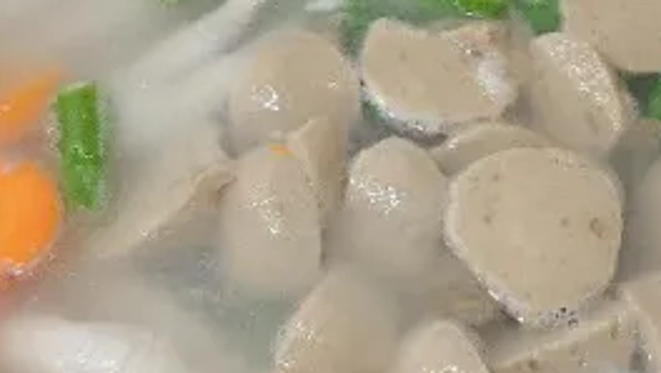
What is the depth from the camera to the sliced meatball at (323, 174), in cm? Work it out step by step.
Edges: (288, 133), (332, 218)
Actual span across the view ≈ 1.9 cm
Span in the image = √((332 − 288)² + (218 − 133)²) = 96 px
Focal length ≈ 1720 px
Depth = focal length × actual span ÷ span in the image = 1720 × 1.9 ÷ 96 = 34.0 cm
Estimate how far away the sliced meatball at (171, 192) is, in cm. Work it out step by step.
Edges: (220, 134), (98, 257)
Actual span across the view ≈ 3.5 cm
Span in the image = √((220 − 98)² + (257 − 134)²) = 173 px
Depth = focal length × actual span ÷ span in the image = 1720 × 3.5 ÷ 173 = 34.8 cm
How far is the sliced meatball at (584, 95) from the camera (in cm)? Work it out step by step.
Edges: (578, 39), (578, 151)
Actual span across the view ≈ 2.3 cm
Span in the image = 151 − 39 = 112 px
Depth = focal length × actual span ÷ span in the image = 1720 × 2.3 ÷ 112 = 35.3 cm
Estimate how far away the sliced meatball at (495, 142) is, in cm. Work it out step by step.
Edges: (434, 159), (531, 129)
Actual span across the view ≈ 2.1 cm
Span in the image = √((531 − 434)² + (159 − 129)²) = 102 px
Depth = focal length × actual span ÷ span in the image = 1720 × 2.1 ÷ 102 = 35.4 cm
